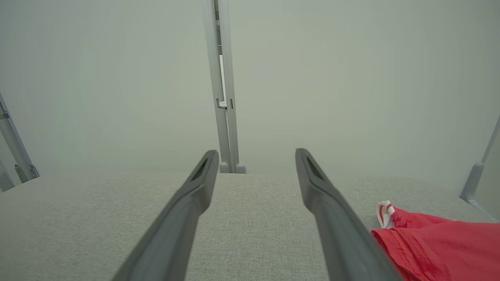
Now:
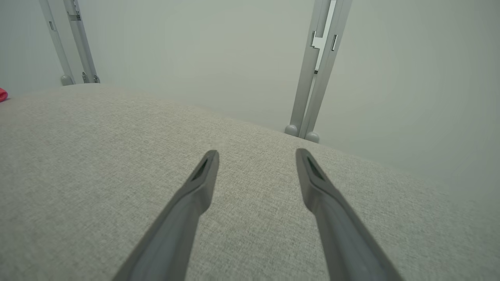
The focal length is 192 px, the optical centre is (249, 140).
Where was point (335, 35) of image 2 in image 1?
[231, 99]
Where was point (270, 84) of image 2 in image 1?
[198, 137]
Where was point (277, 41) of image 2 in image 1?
[194, 108]
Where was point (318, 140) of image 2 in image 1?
[244, 169]
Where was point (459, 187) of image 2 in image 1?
[338, 172]
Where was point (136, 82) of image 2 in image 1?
[77, 161]
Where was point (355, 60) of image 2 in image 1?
[247, 111]
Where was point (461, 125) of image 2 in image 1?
[320, 134]
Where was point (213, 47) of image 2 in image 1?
[146, 120]
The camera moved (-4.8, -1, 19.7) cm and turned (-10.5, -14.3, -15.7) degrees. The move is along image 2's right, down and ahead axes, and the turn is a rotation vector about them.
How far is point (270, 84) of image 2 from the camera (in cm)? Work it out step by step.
Match in image 1: (198, 137)
Lens distortion: small
Corrected for the turn = (198, 137) rotated by (10.5, 14.3, 15.7) degrees = (253, 95)
Shift in x = 253 - 270 = -17 px
Pixels from centre = 253 - 249 = 4 px
Depth = (focal length * move right - pixels from centre * move ahead) / shift = (192 * (-4.8) - 4 * 19.7) / (-17) = (-921.6 - 78.8) / (-17) = -1000.4 / (-17) = 58.8 cm
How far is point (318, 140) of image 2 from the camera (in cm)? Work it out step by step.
Match in image 1: (244, 169)
Lens distortion: small
Corrected for the turn = (244, 169) rotated by (10.5, 14.3, 15.7) degrees = (289, 138)
Shift in x = 289 - 318 = -29 px
Pixels from centre = 289 - 249 = 40 px
Depth = (focal length * move right - pixels from centre * move ahead) / shift = (192 * (-4.8) - 40 * 19.7) / (-29) = (-921.6 - 788) / (-29) = -1709.6 / (-29) = 59.0 cm
